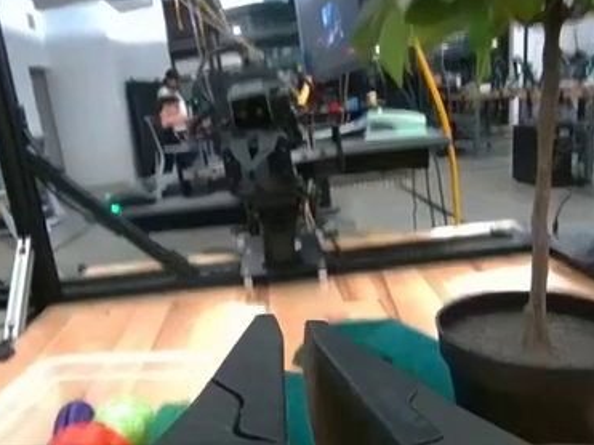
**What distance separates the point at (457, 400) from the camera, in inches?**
14.5

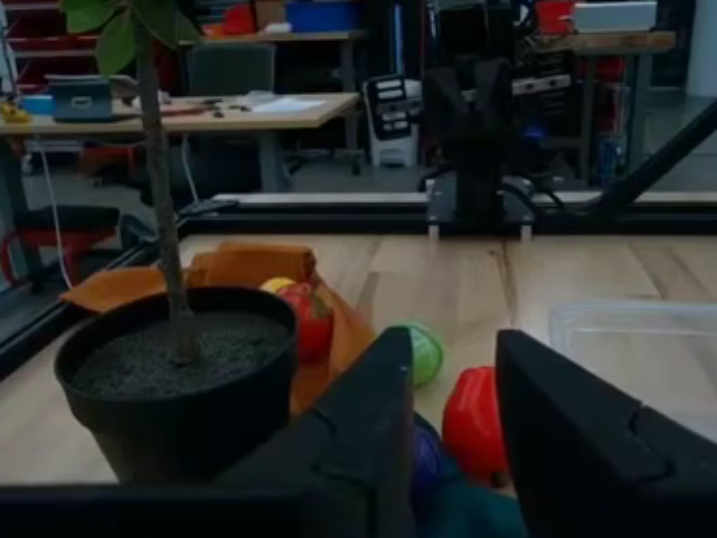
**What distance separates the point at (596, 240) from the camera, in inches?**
27.5

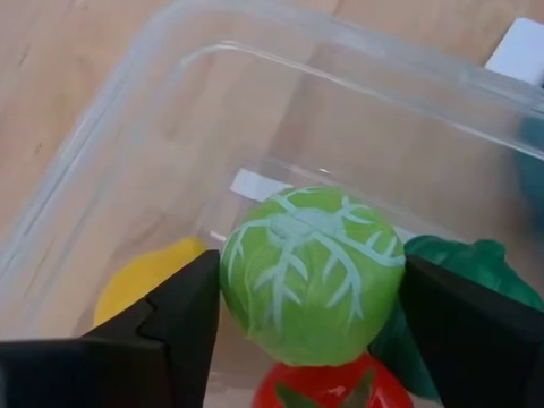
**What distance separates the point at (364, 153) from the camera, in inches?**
6.8

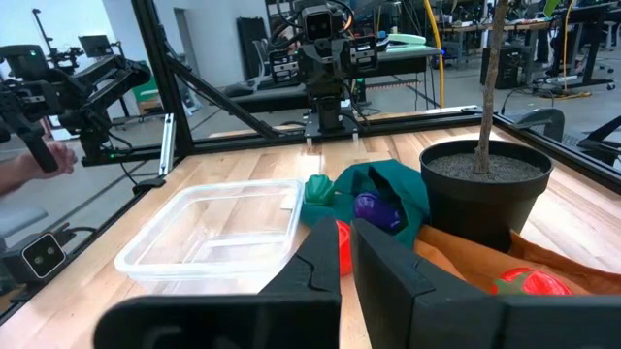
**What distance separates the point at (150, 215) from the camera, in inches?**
20.2

